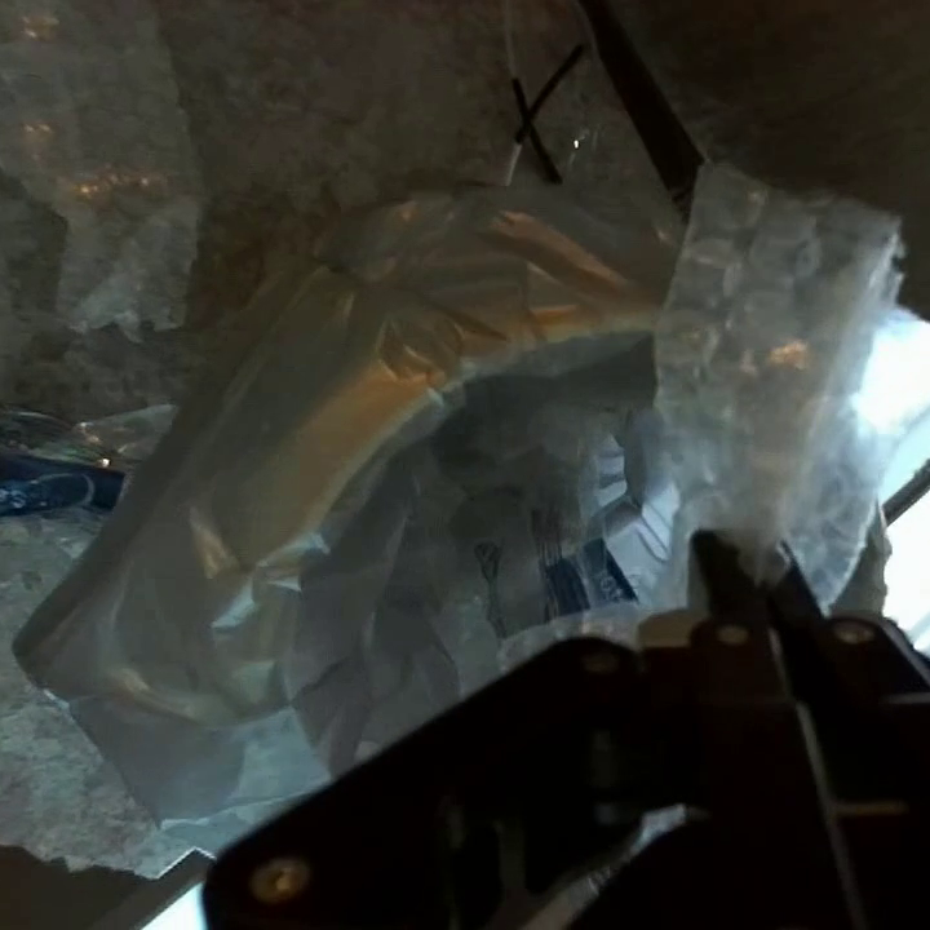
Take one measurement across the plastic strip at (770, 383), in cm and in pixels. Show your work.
Physical span ≈ 6.3 cm
Endpoints: (754, 553), (789, 194)
Apparent span = √((789 − 754)² + (553 − 194)²) = 361 px
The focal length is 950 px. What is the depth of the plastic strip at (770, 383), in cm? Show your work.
Distance = focal length × physical span / apparent span = 950 × 6.3 / 361 = 16.6 cm
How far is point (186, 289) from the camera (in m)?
0.464
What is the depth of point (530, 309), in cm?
26.3
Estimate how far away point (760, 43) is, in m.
0.461
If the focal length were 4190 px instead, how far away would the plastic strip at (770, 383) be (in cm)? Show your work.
Distance = focal length × physical span / apparent span = 4190 × 6.3 / 361 = 73.1 cm
